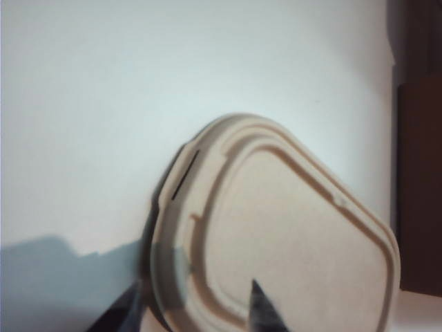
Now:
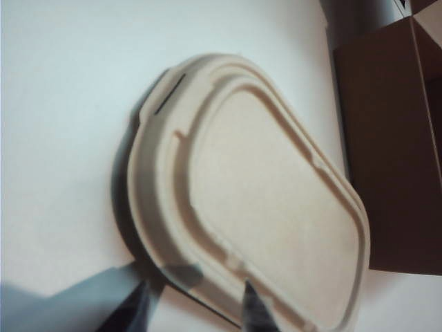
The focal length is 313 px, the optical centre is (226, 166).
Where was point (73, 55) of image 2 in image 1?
[206, 100]
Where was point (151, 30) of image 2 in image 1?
[255, 82]
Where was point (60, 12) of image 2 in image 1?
[201, 71]
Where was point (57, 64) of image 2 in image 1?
[196, 106]
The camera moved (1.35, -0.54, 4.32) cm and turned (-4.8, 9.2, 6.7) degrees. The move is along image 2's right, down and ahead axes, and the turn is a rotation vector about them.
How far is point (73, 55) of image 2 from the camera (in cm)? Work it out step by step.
In image 1: (206, 100)
Lens distortion: small
With the camera's turn undone = (206, 100) rotated by (4.8, -9.2, -6.7) degrees = (144, 76)
Parallax in x = 144 - 73 = 71 px
Pixels from centre = 144 - 226 = -82 px
Depth = (focal length * move right - pixels from centre * move ahead) / parallax = (313 * 1.35 - (-82) * 4.32) / 71 = (422.55 - (-354.24)) / 71 = 776.79 / 71 = 10.9 cm
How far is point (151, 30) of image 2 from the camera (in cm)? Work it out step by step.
In image 1: (255, 82)
Lens distortion: small
With the camera's turn undone = (255, 82) rotated by (4.8, -9.2, -6.7) degrees = (193, 53)
Parallax in x = 193 - 151 = 42 px
Pixels from centre = 193 - 226 = -33 px
Depth = (focal length * move right - pixels from centre * move ahead) / parallax = (313 * 1.35 - (-33) * 4.32) / 42 = (422.55 - (-142.56)) / 42 = 565.11 / 42 = 13.5 cm
